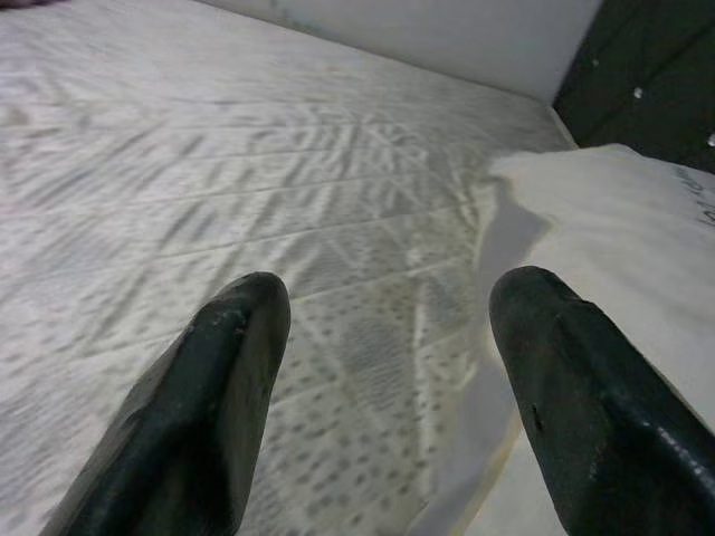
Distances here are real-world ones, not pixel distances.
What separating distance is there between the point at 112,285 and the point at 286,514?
0.259 metres

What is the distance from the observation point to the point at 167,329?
393 mm

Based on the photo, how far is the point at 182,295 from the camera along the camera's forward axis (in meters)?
0.427

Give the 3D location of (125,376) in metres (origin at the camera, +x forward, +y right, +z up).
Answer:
(0.350, -0.182, -0.083)

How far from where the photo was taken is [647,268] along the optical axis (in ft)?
1.164

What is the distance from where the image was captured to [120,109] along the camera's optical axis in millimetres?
681

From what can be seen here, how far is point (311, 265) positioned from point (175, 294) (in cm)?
14.5

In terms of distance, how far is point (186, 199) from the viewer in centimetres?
54.4

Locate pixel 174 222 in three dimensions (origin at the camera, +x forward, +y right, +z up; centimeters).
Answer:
(50.6, -20.8, 5.1)

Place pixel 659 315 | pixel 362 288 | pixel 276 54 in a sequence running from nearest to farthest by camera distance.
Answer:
1. pixel 659 315
2. pixel 362 288
3. pixel 276 54

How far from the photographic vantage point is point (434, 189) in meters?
0.725

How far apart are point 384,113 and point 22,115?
607 mm

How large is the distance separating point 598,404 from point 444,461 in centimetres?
33.6

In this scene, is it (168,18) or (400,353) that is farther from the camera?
(168,18)

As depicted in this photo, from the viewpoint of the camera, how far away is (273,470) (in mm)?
322

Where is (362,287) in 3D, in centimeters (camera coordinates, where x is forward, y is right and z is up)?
(50.3, 0.0, -2.1)

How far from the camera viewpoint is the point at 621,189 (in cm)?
45.7

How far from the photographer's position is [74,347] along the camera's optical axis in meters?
0.358

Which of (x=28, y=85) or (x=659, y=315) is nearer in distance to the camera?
(x=659, y=315)

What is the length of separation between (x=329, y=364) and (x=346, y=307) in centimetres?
7.9

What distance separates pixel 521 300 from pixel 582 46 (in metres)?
1.324

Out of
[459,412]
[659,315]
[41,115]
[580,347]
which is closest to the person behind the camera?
[580,347]
